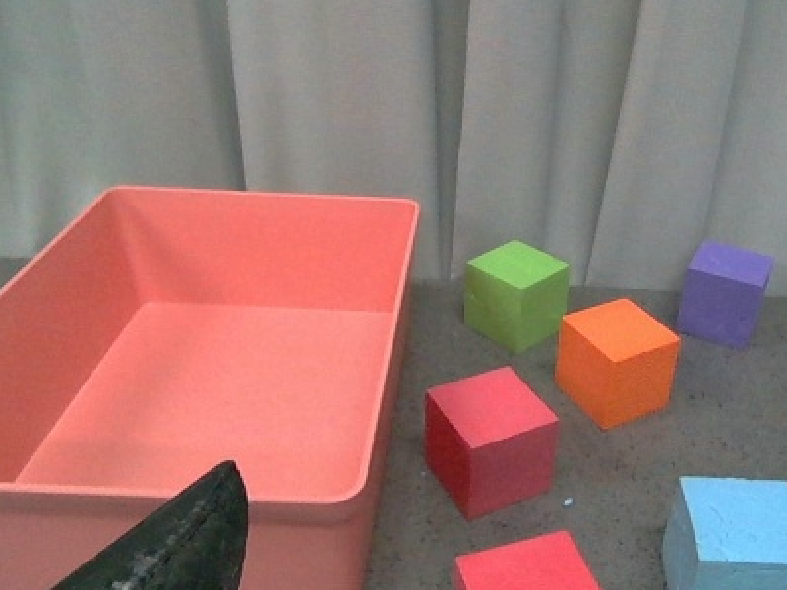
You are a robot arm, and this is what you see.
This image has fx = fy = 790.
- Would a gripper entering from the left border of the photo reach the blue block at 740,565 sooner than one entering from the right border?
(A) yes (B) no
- B
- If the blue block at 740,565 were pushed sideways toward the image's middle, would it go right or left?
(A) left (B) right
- A
